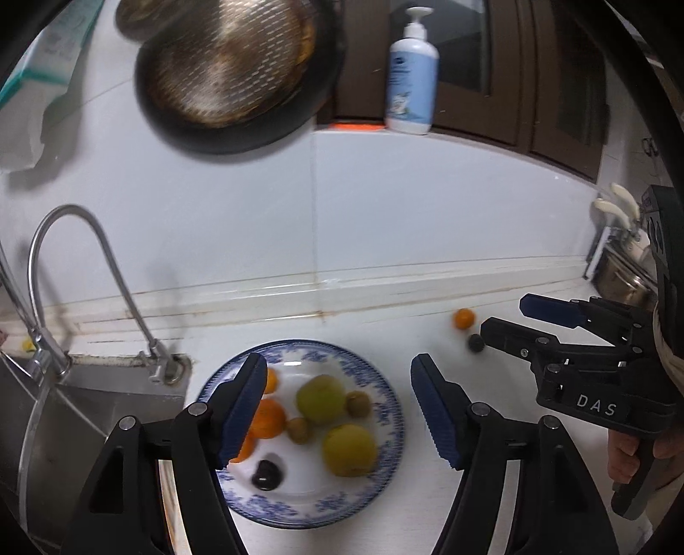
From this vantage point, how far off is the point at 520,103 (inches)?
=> 11.5 in.
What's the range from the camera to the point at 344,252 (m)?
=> 0.345 m.
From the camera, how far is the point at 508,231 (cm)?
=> 37.2 cm.
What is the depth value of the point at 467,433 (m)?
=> 0.065 m.
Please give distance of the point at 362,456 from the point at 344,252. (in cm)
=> 24.7 cm.
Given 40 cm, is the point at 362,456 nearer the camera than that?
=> Yep.
